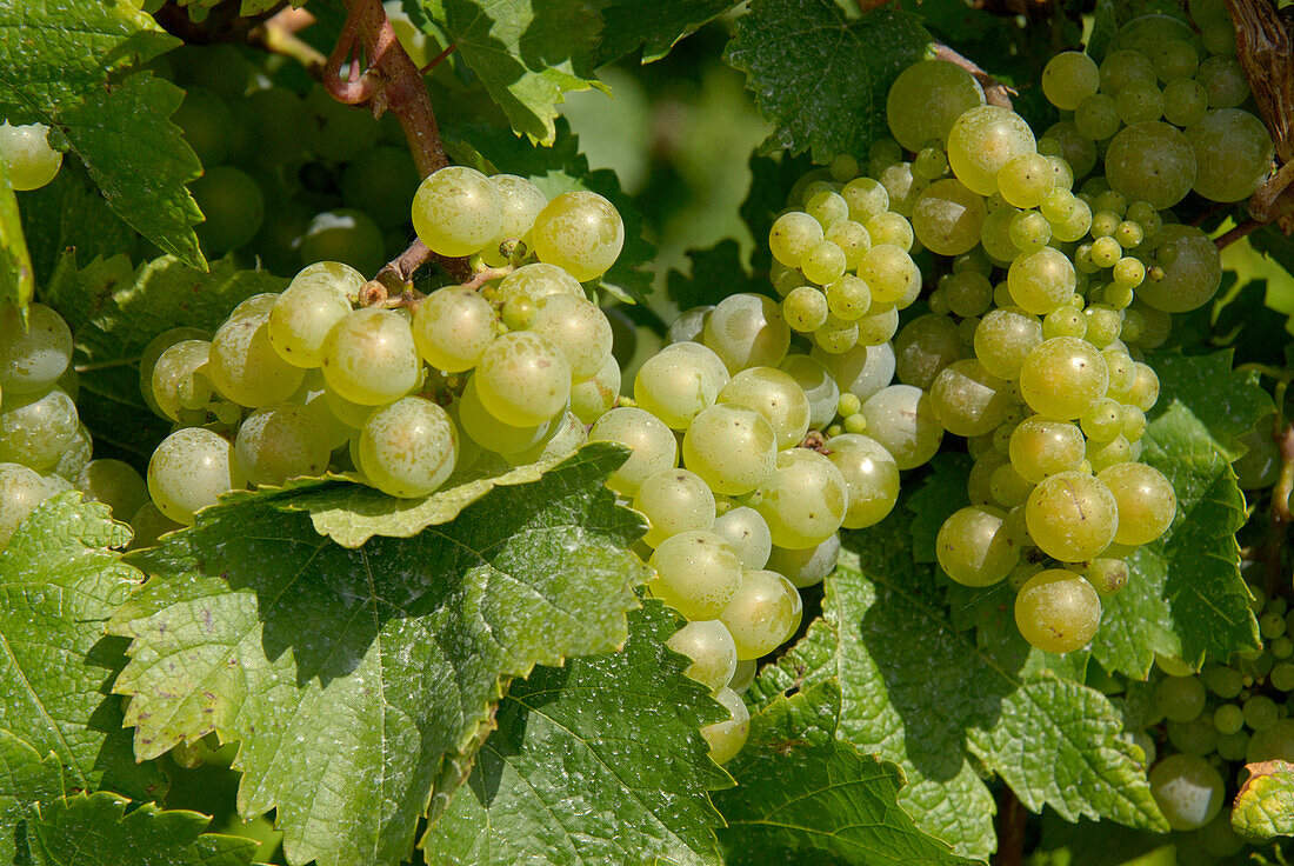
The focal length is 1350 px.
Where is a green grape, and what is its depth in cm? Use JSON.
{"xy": [311, 311], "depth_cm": 18.1}
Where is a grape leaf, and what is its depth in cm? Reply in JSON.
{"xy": [958, 703], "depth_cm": 24.4}
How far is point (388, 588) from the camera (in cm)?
20.1
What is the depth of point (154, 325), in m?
0.22
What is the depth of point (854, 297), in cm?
22.0
